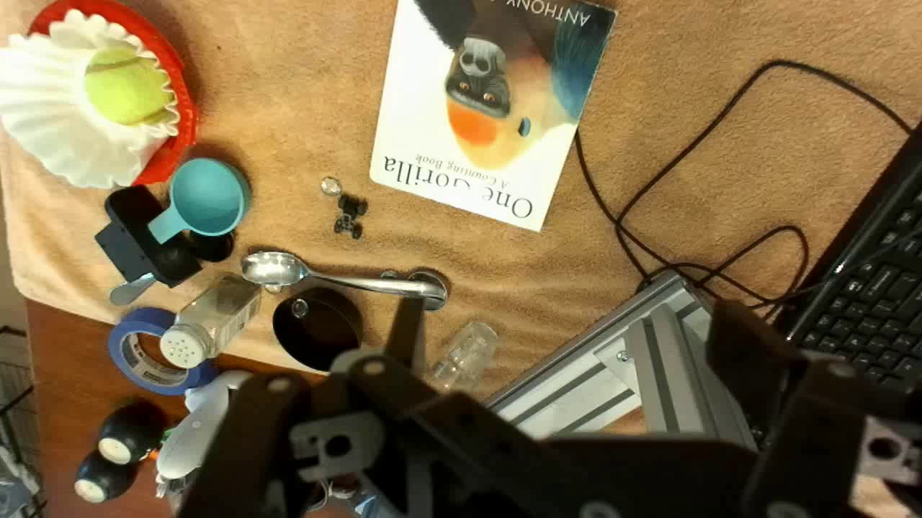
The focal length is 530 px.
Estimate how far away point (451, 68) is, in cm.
41.4
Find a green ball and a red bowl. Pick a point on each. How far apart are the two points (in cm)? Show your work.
Green ball: at (123, 81), depth ~ 41.1 cm
Red bowl: at (155, 44), depth ~ 40.3 cm
Difference across the image ~ 3.9 cm
Depth difference = 41.1 - 40.3 = 0.8 cm
Total distance = sqrt(difference across the image**2 + depth difference**2) = sqrt(3.9**2 + 0.8**2) = 4.0 cm
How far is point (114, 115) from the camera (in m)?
0.42
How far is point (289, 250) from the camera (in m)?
0.52
